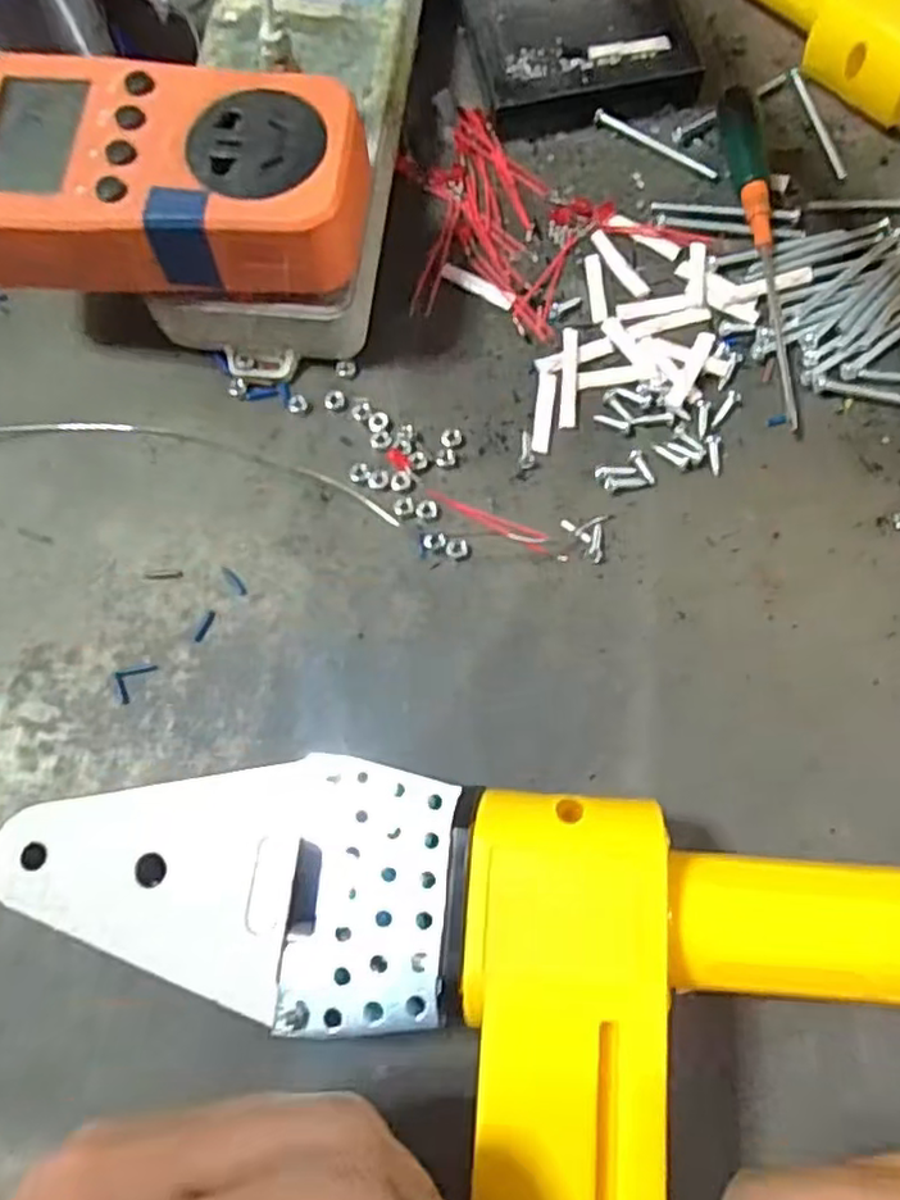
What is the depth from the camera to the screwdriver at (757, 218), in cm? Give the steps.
Edges: (733, 84), (794, 436)
True size across the line of sight ≈ 13.3 cm
Size in the image = √((794 − 733)² + (436 − 84)²) = 357 px
Focal length ≈ 790 px
Distance = focal length × true size / size in the image = 790 × 13.3 / 357 = 29.4 cm
